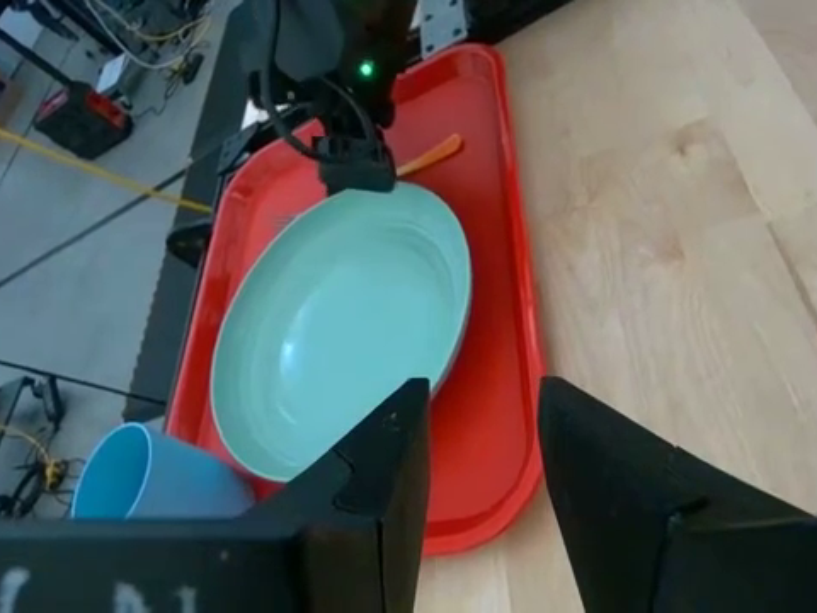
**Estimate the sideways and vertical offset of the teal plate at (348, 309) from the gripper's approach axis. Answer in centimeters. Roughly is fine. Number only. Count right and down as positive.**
-9, 10

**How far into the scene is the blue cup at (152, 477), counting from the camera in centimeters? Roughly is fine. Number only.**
34

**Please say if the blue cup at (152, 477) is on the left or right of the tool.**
left

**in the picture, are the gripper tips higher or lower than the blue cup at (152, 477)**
higher

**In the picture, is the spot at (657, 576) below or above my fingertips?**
below

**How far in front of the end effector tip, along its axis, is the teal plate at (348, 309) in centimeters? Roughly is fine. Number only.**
34

